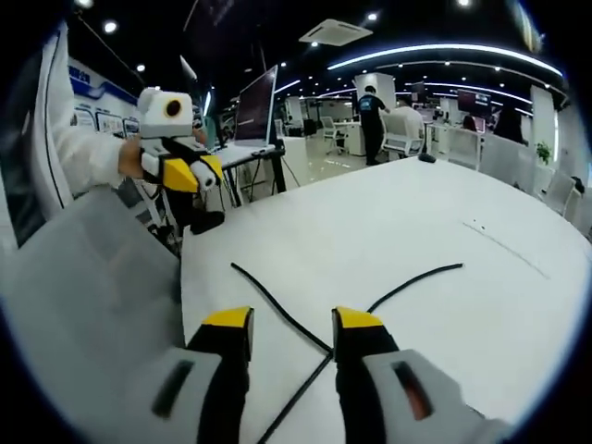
camera depth of pixel (310, 288) (cm) = 27.6
shallower of pixel (316, 90) and pixel (372, 257) = pixel (372, 257)
camera range to pixel (436, 352) (cm) = 14.3
pixel (436, 352) ↔ pixel (277, 229) distance (cm) = 37.7
straight-line distance pixel (310, 288) to pixel (292, 303) (cm) = 3.7
further back: pixel (267, 388) or pixel (292, 303) = pixel (292, 303)
depth to pixel (277, 229) (cm) = 42.9
pixel (267, 388)–pixel (316, 90) distance (cm) = 656.4
